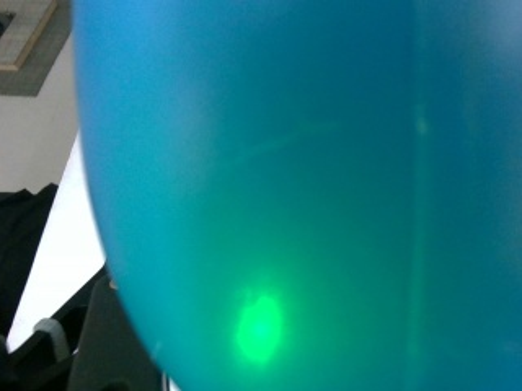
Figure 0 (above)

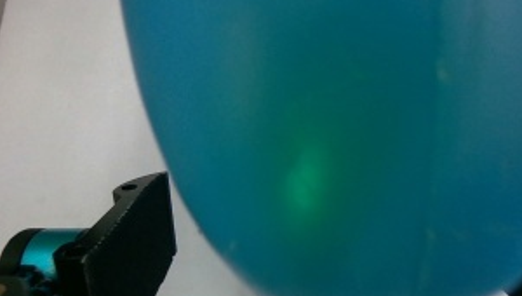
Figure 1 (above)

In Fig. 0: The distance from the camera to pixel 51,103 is 1.3 m.
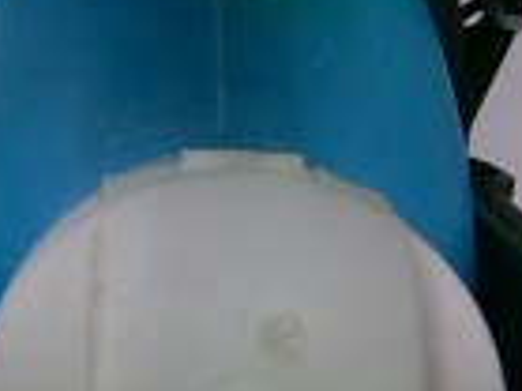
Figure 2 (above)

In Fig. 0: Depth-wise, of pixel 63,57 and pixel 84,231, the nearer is pixel 84,231.
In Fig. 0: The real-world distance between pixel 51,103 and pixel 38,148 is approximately 0.2 m.
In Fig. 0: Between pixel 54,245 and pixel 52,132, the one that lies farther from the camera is pixel 52,132.
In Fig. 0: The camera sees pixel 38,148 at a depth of 1.2 m.
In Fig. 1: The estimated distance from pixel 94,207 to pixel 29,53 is 0.1 m.
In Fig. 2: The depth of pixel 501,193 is 0.1 m.
